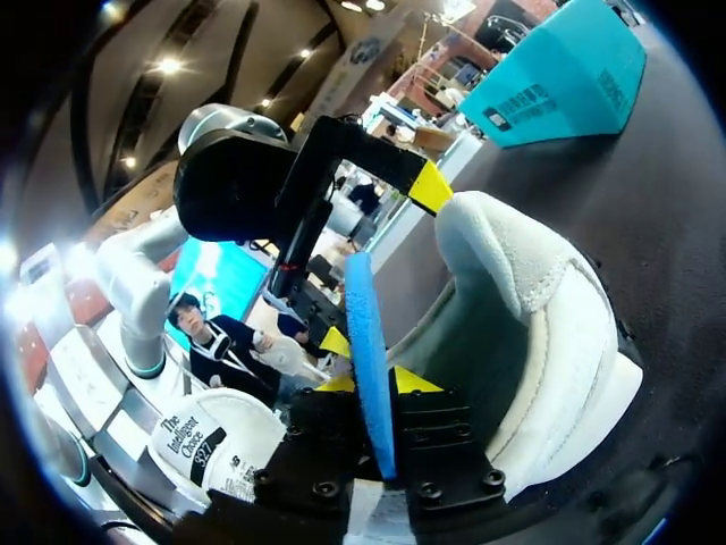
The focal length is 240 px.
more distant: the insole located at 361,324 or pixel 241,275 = pixel 241,275
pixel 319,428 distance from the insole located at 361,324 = 42 mm
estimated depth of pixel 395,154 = 108 mm
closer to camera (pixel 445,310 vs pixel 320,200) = pixel 445,310
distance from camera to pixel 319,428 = 66 mm
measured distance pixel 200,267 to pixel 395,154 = 1654 mm
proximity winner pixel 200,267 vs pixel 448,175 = pixel 448,175
